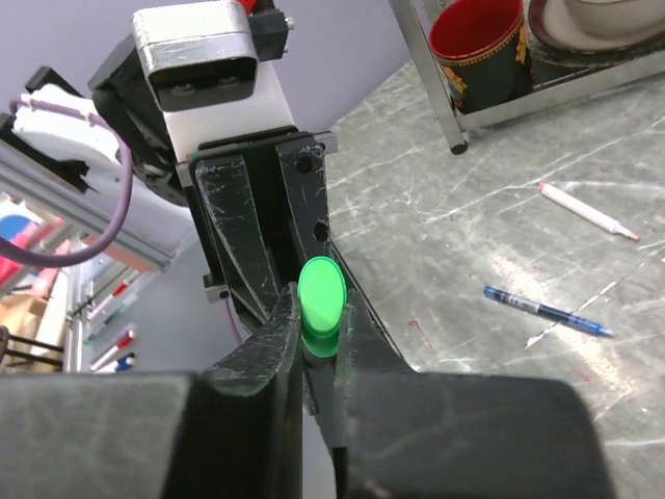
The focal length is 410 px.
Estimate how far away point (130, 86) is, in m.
0.218
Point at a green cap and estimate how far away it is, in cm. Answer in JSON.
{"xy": [322, 285], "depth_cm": 12.9}
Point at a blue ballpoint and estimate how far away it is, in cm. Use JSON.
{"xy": [493, 293], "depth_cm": 42.9}
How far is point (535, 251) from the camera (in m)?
0.434
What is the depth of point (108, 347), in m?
0.747
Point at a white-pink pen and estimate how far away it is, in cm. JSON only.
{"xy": [580, 208], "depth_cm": 42.5}
